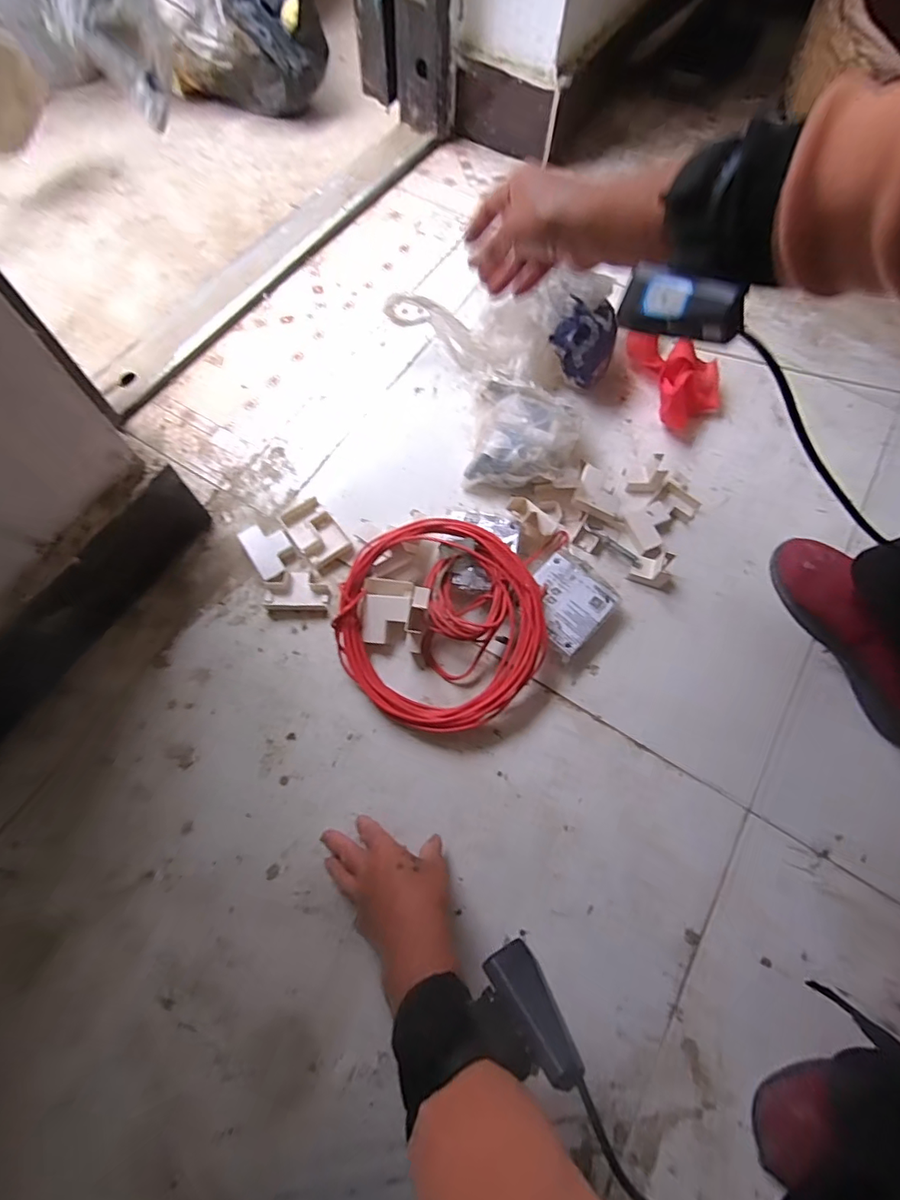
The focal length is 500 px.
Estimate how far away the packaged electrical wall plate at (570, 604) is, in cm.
54.9
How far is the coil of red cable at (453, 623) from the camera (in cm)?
51.7
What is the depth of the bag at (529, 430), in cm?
61.2
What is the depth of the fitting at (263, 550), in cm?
57.2
